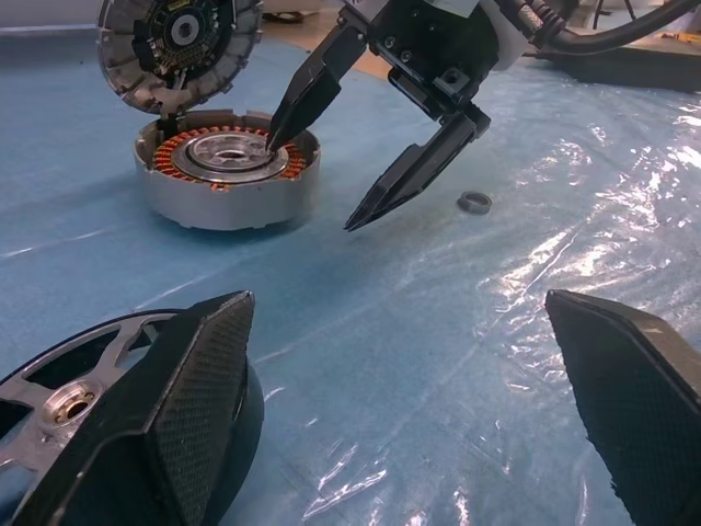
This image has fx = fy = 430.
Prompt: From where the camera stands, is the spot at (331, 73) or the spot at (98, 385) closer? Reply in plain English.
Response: It looks like the spot at (98, 385) is nearer.

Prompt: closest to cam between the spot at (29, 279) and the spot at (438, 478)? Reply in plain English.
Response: The spot at (438, 478) is closer to the camera.

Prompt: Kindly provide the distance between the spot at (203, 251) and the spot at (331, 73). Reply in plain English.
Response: Roughly 10.7 centimeters in a straight line.

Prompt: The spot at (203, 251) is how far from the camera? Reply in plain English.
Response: About 21.1 centimeters.

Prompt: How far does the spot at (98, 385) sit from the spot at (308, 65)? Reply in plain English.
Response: It's about 16.8 centimeters.

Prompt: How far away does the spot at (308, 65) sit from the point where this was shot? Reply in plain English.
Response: 20.9 centimeters from the camera.

